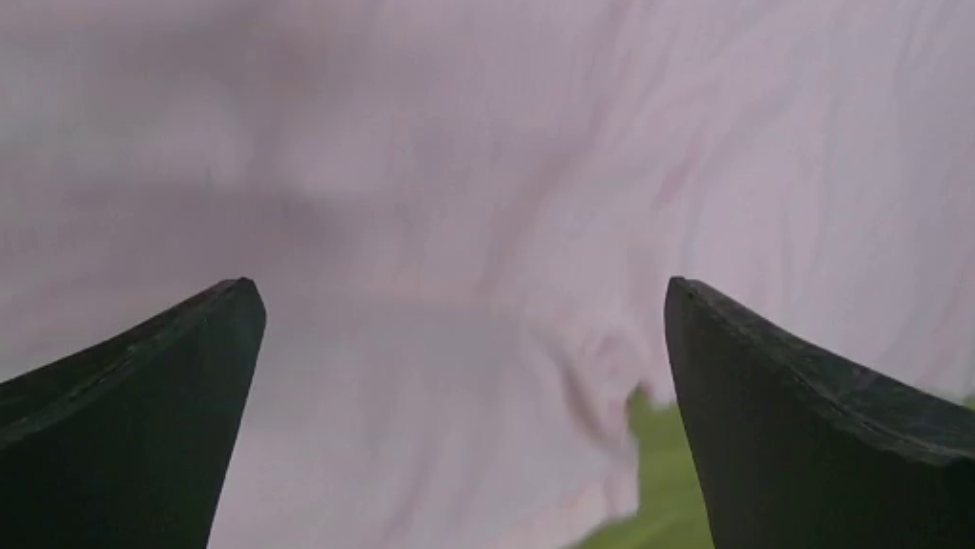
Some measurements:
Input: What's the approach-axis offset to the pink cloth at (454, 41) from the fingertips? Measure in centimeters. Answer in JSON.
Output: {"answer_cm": 9.4}
